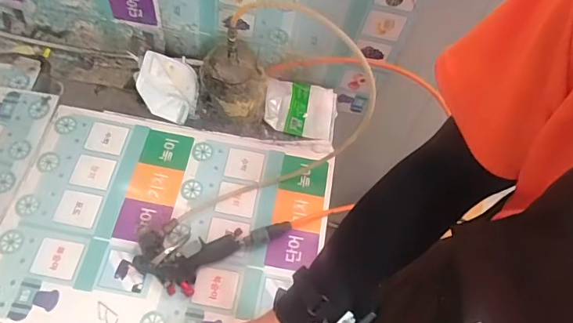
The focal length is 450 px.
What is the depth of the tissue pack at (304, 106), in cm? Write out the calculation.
Edge pixels: (265, 104), (334, 115)
Real span ≈ 14.4 cm
Apparent span = √((334 − 265)² + (115 − 104)²) = 70 px
Distance from the camera = focal length × real span / apparent span = 450 × 14.4 / 70 = 92.6 cm
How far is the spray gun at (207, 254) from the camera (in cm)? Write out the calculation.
Edge pixels: (139, 238), (292, 229)
Real span ≈ 25.2 cm
Apparent span = √((292 − 139)² + (238 − 229)²) = 153 px
Distance from the camera = focal length × real span / apparent span = 450 × 25.2 / 153 = 74.1 cm
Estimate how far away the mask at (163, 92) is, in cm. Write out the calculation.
Edge pixels: (167, 56), (167, 120)
Real span ≈ 12.5 cm
Apparent span = 120 − 56 = 64 px
Distance from the camera = focal length × real span / apparent span = 450 × 12.5 / 64 = 87.9 cm
